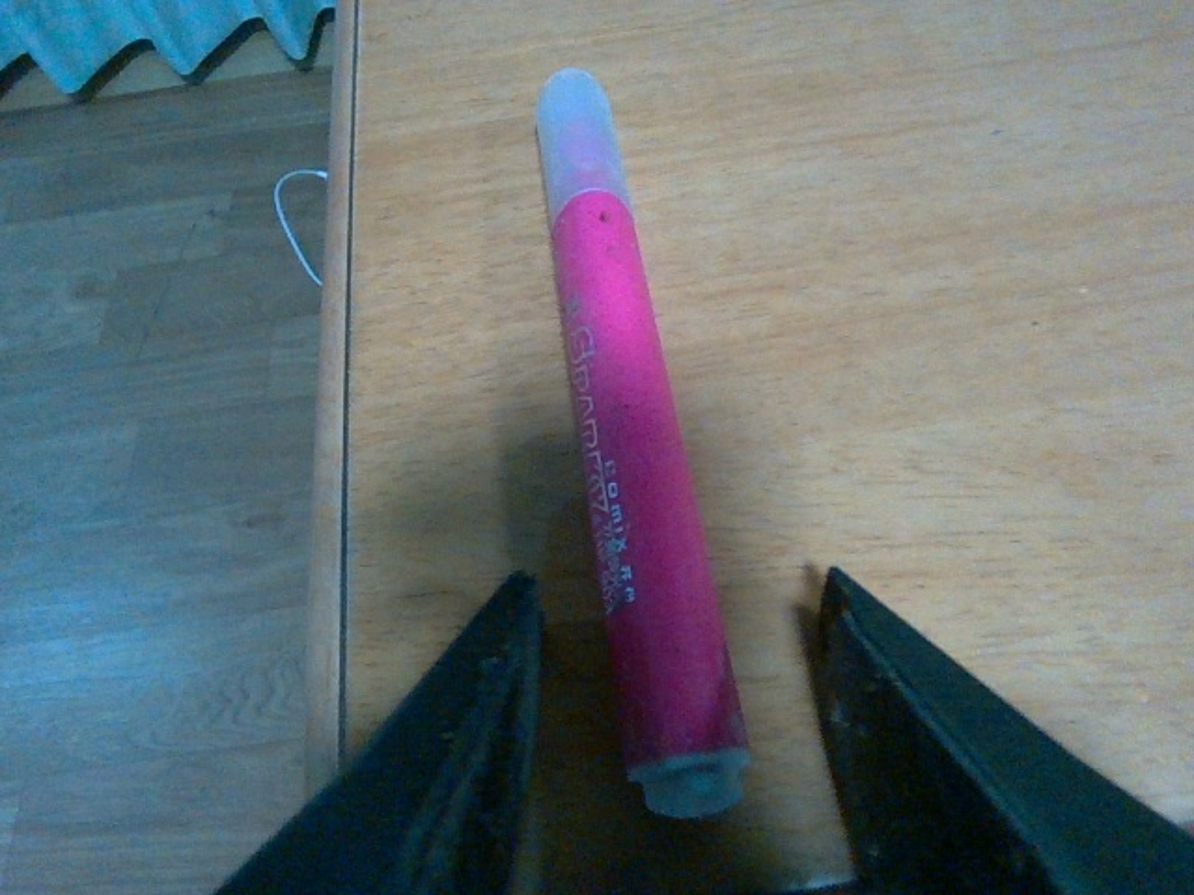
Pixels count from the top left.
the pink marker @ (625, 450) physical width - 1.5 centimetres
